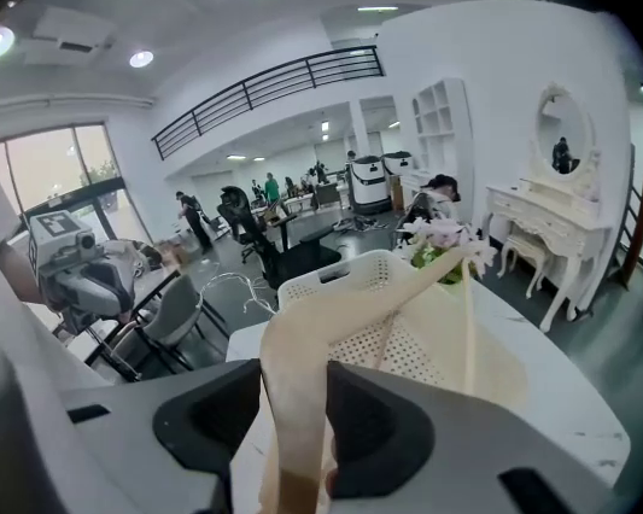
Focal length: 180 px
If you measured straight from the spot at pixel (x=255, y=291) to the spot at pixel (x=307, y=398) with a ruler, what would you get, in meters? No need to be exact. About 2.1 m.
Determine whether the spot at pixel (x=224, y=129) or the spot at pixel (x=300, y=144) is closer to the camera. The spot at pixel (x=224, y=129).
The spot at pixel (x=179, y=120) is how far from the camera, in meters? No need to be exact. About 3.3 m.
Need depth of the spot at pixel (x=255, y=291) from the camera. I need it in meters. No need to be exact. About 2.0 m.
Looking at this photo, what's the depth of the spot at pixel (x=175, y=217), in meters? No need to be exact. About 4.1 m.
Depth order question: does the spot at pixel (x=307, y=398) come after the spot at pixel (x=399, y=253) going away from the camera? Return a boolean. False
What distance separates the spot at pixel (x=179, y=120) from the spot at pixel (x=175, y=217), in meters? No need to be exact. About 2.7 m.
